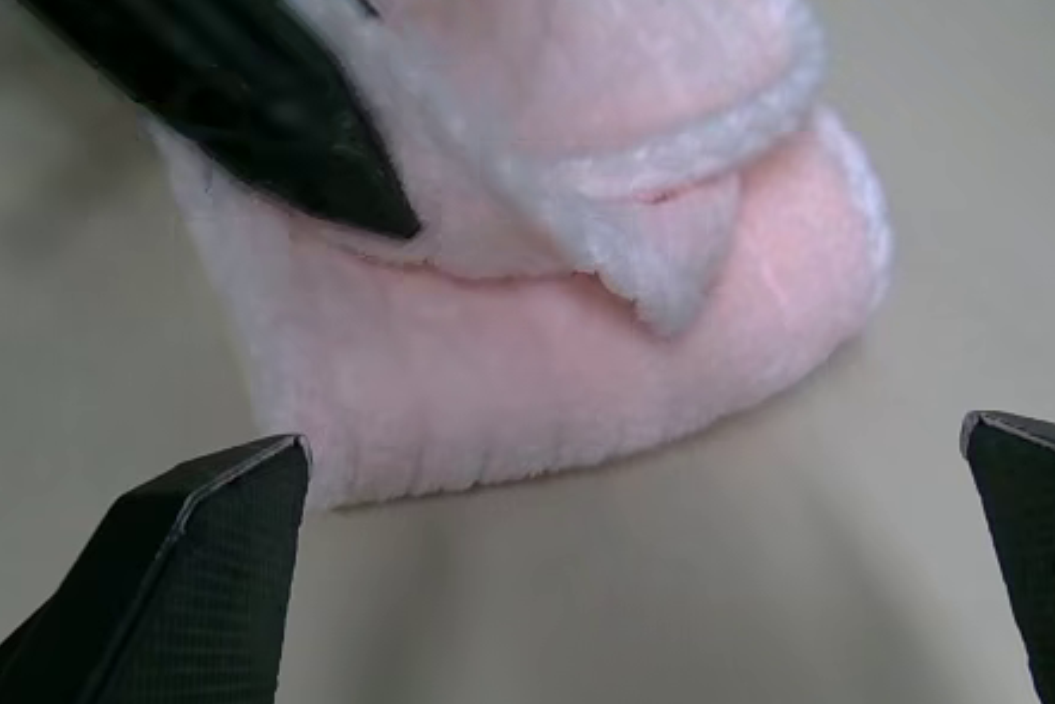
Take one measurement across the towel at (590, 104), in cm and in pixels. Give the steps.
True span ~ 12.4 cm
Endpoints: (199, 251), (815, 20)
Span in pixels = sqrt((815 - 199)**2 + (251 - 20)**2) = 658 px
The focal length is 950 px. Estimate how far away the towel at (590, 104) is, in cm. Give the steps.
Depth = focal length * true span / span in pixels = 950 * 12.4 / 658 = 17.9 cm
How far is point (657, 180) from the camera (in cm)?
16.8
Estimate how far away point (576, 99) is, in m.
0.17
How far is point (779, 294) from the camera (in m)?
0.19
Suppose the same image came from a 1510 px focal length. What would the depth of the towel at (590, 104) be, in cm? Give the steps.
Depth = focal length * true span / span in pixels = 1510 * 12.4 / 658 = 28.5 cm
